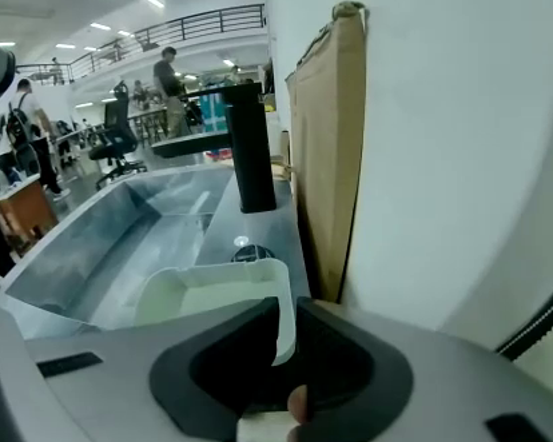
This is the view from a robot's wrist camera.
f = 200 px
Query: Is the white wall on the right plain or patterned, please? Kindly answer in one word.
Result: Plain
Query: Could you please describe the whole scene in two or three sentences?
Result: A gripper with dark fingertips is in the foreground, in front of a metal sink with a black faucet and a pale green tray on its edge. A tall, flat piece of brown cardboard leans against the white wall on the right. In the background is a large, bright room with people, an office chair and an upper level with a railing.
Query: Please estimate how far the spot at pixel (106, 238) lies from the sink ledge located at (259, 226). Use centimeters.
Result: 44.3cm.
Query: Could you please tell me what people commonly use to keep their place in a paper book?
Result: A bookmark
Query: Which one is more distant from the lens: the spot at pixel (186, 139) or the spot at pixel (159, 247)?
Result: The spot at pixel (159, 247).
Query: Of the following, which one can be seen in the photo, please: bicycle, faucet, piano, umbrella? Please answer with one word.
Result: Faucet
